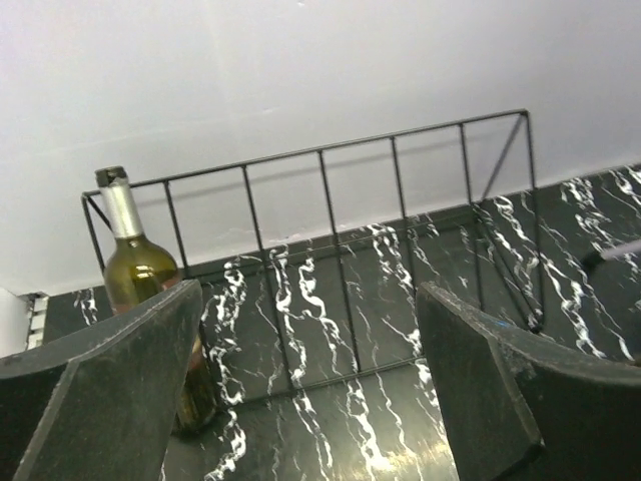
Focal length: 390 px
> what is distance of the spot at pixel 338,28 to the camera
380 millimetres
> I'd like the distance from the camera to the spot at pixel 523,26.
428 millimetres
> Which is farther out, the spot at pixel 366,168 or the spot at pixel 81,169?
the spot at pixel 366,168
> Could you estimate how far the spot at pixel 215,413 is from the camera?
477 millimetres
